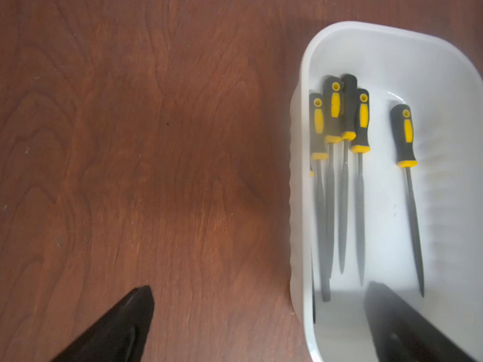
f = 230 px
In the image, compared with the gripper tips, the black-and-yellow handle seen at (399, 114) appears higher.
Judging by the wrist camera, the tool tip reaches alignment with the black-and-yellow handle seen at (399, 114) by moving up.
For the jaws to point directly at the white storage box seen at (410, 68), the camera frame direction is up.
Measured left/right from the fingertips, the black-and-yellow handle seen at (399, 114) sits 14.4 cm to the right.
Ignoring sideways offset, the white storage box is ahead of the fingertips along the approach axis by 19.1 cm.
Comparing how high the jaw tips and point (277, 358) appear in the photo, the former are higher.
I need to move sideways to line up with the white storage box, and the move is 15.4 cm to the right.
